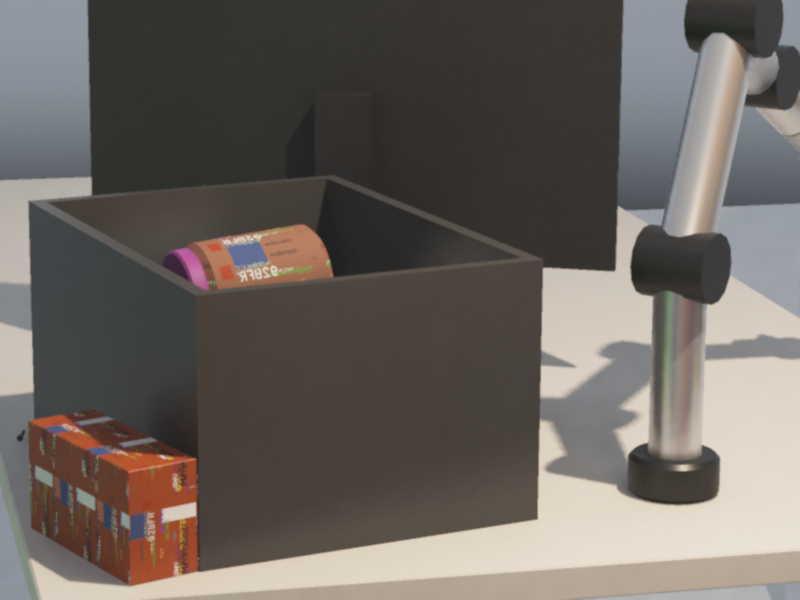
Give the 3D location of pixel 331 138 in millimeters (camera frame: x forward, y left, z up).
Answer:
(2463, 67, 158)

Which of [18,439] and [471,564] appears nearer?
[471,564]

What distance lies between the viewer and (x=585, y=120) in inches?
95.67

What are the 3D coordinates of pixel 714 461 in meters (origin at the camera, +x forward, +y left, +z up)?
(2.122, -0.266, -0.136)

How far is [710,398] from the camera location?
2435 millimetres

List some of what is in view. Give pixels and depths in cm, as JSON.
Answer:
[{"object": "monitor", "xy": [374, 107], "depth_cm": 247.0}]

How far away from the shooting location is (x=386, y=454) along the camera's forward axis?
1.995 meters

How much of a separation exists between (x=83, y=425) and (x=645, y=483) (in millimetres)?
476

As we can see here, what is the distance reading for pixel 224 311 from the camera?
190.4cm

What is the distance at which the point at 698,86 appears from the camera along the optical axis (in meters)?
2.108

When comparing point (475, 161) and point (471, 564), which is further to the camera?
point (475, 161)

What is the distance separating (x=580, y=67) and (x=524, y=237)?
0.178 meters

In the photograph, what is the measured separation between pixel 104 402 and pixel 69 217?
174mm

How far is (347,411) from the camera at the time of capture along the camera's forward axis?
77.57 inches

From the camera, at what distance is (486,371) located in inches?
79.52

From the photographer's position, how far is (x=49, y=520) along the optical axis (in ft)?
6.596

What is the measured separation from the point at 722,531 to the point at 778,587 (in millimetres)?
2112

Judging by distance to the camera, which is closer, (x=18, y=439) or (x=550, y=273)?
(x=18, y=439)
